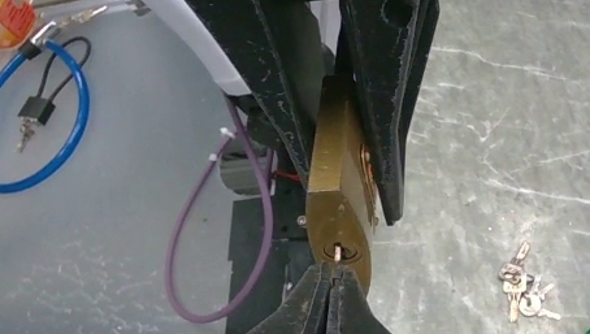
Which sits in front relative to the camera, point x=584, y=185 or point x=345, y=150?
point x=345, y=150

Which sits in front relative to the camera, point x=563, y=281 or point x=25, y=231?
point x=563, y=281

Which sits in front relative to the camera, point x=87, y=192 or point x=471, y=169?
point x=471, y=169

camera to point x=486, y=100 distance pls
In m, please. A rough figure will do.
0.55

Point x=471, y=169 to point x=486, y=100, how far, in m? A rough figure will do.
0.08

